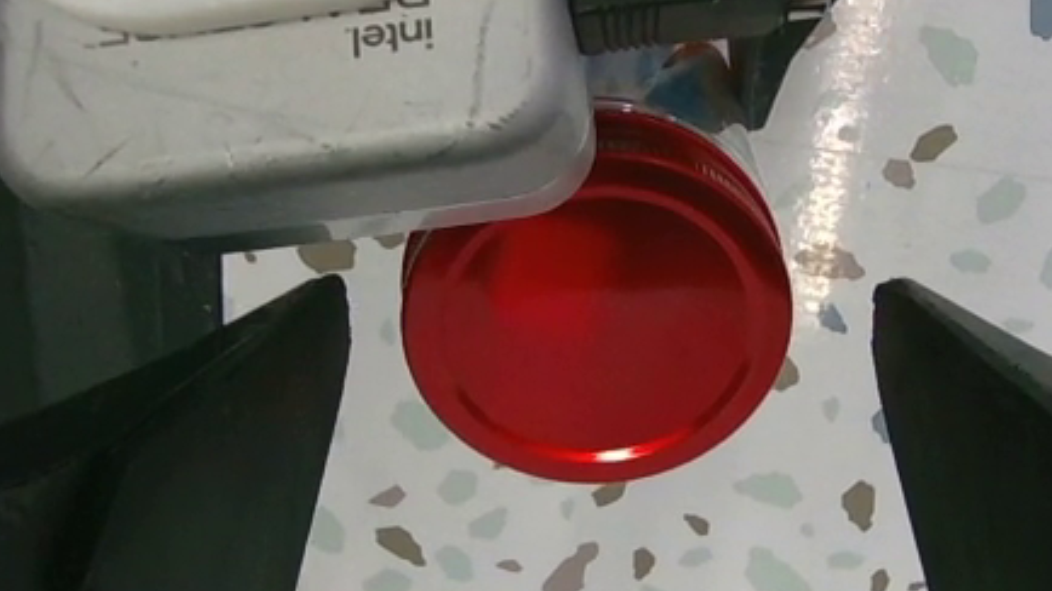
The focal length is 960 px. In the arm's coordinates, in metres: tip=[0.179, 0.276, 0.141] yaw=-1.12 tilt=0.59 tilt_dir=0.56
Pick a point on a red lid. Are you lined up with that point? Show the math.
Red lid: pixel (592, 340)
Where the gripper would land: (606, 301)
Offset right in the picture: about -0.002 m
Offset up in the picture: about -0.007 m
Picture right, in the arm's axes = (cos(yaw), sin(yaw)) = (cos(-1.12), sin(-1.12)) = (0.436, -0.900)
Picture up, in the arm's axes = (-sin(yaw), cos(yaw)) = (0.900, 0.436)
Move = offset right * picture right + offset up * picture up = -0.002 * (0.436, -0.900) + (-0.007) * (0.900, 0.436) = (-0.007, -0.001) m
New position = tip + move = (0.179, 0.276) + (-0.007, -0.001) = (0.172, 0.275) m
Distance to move = sqrt((-0.007)^2 + (-0.001)^2) = 0.007 m
Lined up (within 0.02 m)? 0.007 < 0.02, so yes
